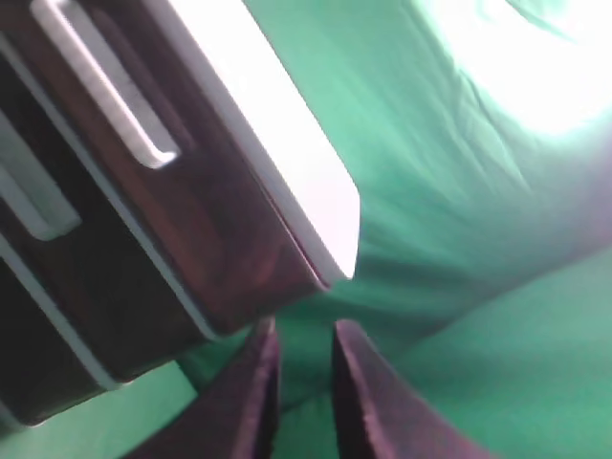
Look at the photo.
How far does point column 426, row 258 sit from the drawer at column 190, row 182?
31.7 cm

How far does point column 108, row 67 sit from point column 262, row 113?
9.7 cm

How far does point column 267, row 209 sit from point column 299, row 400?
34.0 cm

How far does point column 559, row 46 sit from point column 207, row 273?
47.4 cm

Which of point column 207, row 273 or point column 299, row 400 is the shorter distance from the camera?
point column 207, row 273

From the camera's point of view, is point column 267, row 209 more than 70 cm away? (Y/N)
N

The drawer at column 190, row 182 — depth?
28.8 cm

